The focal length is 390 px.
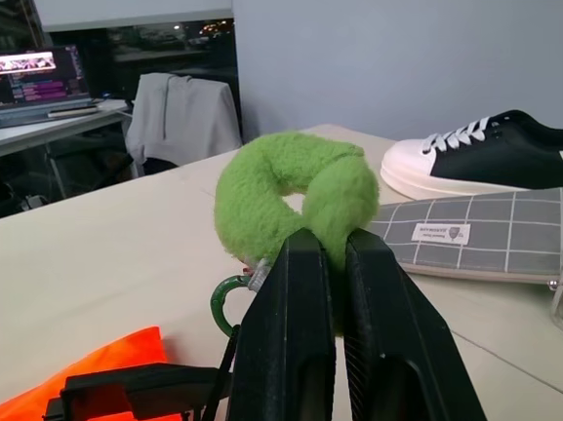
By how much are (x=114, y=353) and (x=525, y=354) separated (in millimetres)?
304

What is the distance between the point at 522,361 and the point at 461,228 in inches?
5.32

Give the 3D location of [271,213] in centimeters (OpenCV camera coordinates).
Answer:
(-0.2, 0.1, 10.0)

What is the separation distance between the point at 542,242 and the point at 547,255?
0.050ft

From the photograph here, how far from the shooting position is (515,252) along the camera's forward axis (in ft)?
1.084

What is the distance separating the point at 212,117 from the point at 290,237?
115.3cm

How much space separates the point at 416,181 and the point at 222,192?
1.500 ft

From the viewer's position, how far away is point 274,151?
111mm

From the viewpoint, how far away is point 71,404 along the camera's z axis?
184mm

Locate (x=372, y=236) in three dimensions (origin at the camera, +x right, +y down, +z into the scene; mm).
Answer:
(21, 6, 87)

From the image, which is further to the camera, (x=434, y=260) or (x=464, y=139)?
(x=464, y=139)

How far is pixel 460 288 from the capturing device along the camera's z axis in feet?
1.152

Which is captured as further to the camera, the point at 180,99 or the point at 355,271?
the point at 180,99

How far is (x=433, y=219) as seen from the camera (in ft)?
1.309

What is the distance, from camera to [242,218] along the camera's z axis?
102 millimetres

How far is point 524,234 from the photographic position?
0.339 meters

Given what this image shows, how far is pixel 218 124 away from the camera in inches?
46.73

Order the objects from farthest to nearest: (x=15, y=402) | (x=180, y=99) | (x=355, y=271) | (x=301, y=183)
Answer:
(x=180, y=99) > (x=15, y=402) > (x=301, y=183) > (x=355, y=271)

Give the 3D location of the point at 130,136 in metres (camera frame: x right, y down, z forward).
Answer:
(-0.545, -0.267, 1.411)

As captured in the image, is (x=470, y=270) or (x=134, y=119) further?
(x=134, y=119)

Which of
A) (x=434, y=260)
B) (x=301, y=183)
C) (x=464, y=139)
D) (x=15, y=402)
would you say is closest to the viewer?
(x=301, y=183)

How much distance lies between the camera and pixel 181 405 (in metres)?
0.193

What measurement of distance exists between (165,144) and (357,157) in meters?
1.305
